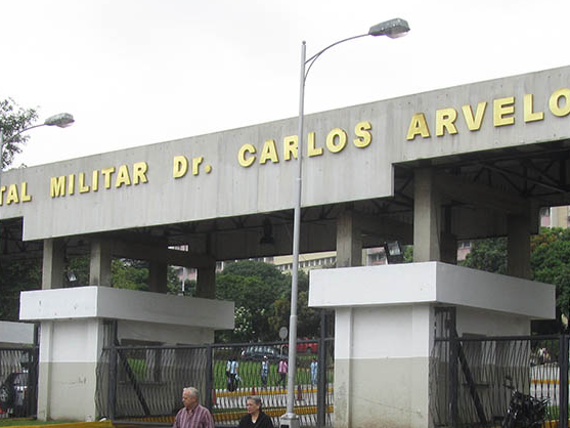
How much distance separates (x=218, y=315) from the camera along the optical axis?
104ft

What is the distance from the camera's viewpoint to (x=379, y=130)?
71.5 feet

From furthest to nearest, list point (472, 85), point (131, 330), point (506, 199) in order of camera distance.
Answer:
point (131, 330) → point (506, 199) → point (472, 85)

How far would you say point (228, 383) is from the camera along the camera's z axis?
86.9 feet

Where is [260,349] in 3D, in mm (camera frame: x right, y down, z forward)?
(-630, 3481, 26398)

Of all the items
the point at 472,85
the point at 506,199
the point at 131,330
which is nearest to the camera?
the point at 472,85

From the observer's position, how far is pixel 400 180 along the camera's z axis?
76.6ft

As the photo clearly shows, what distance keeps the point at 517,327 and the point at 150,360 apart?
33.0 ft

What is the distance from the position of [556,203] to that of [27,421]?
1554cm

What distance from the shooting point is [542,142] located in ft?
63.7

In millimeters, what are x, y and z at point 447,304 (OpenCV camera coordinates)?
(3362, 1873, 21297)

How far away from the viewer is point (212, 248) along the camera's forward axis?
32975 millimetres

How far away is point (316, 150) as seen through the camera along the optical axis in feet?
75.2

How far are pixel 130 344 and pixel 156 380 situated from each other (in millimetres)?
1986

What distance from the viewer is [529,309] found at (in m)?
23.8

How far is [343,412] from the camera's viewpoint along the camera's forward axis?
22163 millimetres

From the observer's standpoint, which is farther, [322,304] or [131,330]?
[131,330]

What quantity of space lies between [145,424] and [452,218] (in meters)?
10.1

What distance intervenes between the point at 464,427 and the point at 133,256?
12948mm

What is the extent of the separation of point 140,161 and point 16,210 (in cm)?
534

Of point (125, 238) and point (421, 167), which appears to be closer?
point (421, 167)

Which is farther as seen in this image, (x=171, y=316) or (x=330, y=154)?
(x=171, y=316)

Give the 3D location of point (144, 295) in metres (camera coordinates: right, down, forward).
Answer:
(-4.02, 2.34, 29.54)
